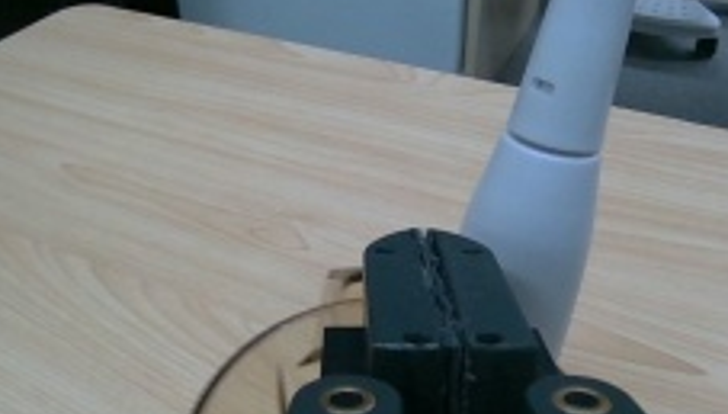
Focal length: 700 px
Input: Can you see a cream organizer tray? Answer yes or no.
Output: no
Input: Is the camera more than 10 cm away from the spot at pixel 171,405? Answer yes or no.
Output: yes
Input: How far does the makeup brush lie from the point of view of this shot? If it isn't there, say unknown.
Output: unknown
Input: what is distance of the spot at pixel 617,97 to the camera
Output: 152.1 cm
